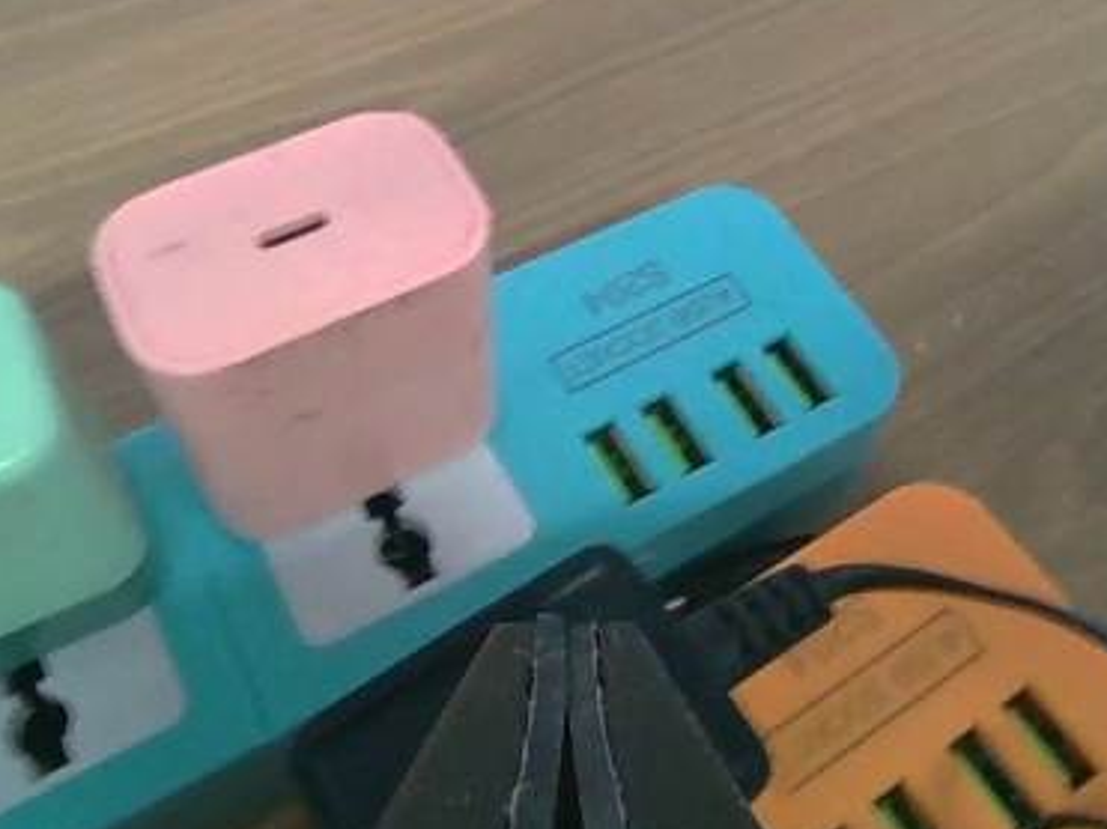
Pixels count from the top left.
Operator: Depth to the orange socket strip near (935, 720), please. [centimeters]
Robot: 14.5 cm
Operator: Camera-wise, the black plug adapter or the pink charger, which is closer?
Robot: the black plug adapter
Operator: With the gripper opened to 5 cm, will the pink charger fit between the fingers? Write 1 for yes and 0 for no.
Robot: 1
Operator: Q: distance between the orange socket strip near (935, 720) and the black plug adapter near (359, 746) in centimeters?
Robot: 8.2 cm
